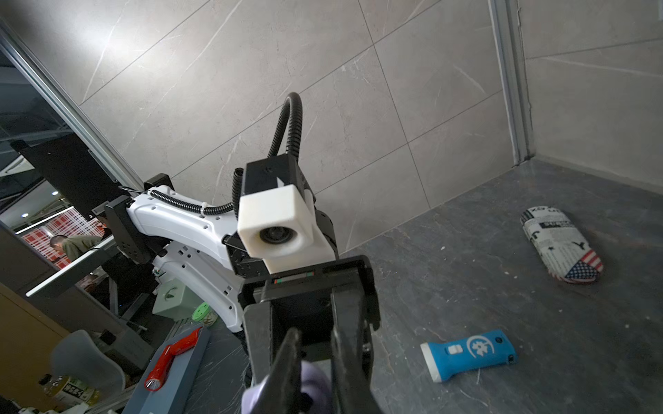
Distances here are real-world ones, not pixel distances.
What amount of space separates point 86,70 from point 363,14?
67.3 centimetres

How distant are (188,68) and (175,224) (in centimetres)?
43.3

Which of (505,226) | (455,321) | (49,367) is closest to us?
(455,321)

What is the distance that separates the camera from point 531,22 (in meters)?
0.505

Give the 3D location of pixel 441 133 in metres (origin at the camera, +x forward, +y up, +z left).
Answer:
(0.652, 0.194, -0.344)

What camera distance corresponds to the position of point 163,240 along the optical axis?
392 mm

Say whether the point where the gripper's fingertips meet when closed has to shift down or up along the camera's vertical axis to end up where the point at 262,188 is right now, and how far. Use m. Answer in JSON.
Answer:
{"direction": "up", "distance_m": 0.060}

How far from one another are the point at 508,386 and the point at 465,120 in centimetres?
57.7

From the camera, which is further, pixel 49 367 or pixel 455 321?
pixel 49 367

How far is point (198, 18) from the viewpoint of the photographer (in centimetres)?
52.8

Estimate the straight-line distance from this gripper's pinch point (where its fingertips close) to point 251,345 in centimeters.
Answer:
6.8

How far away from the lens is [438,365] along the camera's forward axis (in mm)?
328

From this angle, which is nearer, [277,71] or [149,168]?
[277,71]

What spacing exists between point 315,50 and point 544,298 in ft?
2.093

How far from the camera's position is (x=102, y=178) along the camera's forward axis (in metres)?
0.693

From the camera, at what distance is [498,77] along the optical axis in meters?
0.599

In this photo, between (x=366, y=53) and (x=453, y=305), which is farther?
(x=366, y=53)

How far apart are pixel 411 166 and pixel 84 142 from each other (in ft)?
3.093

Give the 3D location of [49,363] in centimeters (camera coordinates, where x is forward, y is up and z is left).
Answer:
(82.3, -52.0, 95.7)

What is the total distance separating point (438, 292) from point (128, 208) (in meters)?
0.545

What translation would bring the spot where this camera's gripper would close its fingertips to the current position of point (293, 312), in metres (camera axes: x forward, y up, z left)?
(0.068, -0.018, 0.019)

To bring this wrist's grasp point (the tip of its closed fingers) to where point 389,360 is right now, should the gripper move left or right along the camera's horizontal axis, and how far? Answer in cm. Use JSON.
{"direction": "right", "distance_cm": 12.3}

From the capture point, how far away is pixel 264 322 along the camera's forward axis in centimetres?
14.8

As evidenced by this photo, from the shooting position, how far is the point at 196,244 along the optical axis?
31.7 cm

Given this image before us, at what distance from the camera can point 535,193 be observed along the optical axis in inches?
20.41

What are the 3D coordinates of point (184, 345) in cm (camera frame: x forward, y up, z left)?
(66.5, -36.9, 38.6)

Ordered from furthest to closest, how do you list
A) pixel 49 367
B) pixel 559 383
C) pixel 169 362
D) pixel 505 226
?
pixel 49 367
pixel 169 362
pixel 505 226
pixel 559 383
